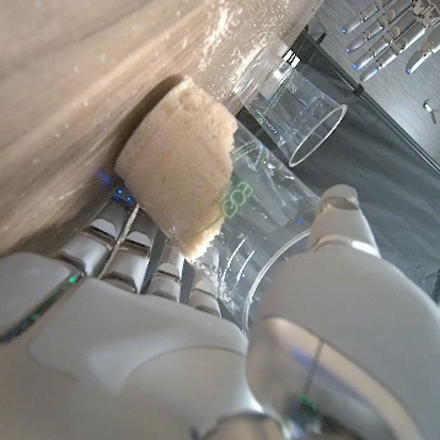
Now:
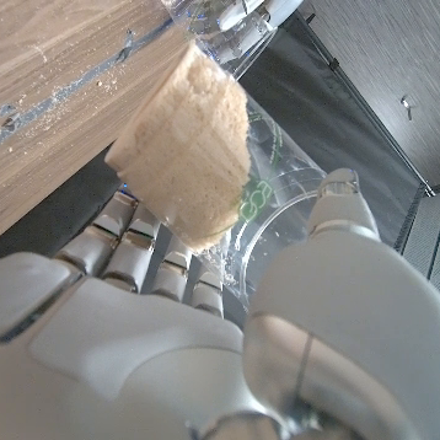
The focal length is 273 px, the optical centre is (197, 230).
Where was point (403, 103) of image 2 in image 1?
[426, 108]
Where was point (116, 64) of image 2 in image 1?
hidden
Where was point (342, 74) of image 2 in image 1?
[367, 97]
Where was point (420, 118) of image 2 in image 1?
out of view
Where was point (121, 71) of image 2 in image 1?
hidden
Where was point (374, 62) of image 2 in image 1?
[391, 71]
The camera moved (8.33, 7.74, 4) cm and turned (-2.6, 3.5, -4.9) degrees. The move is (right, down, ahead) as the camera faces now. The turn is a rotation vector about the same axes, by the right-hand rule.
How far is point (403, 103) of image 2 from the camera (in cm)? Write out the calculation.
Match in image 1: (426, 108)
Lens distortion: small, but non-square pixels can throw off triangulation
Depth ≈ 180.7 cm
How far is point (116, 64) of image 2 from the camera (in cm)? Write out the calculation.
Match in image 1: hidden, so can't triangulate
Depth ≈ 36.3 cm
